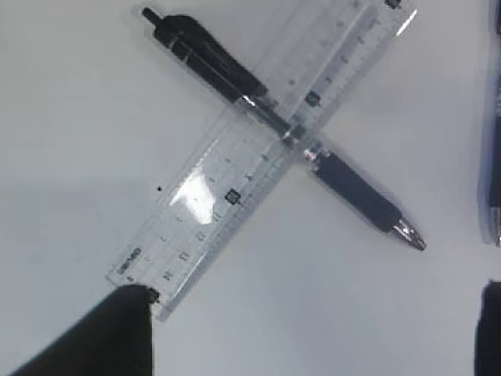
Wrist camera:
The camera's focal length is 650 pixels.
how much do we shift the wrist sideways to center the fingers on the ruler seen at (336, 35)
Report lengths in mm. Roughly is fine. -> 10 millimetres to the right
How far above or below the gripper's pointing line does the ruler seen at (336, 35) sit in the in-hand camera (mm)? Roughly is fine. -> 23 millimetres up
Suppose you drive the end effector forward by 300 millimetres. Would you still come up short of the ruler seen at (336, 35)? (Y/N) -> N
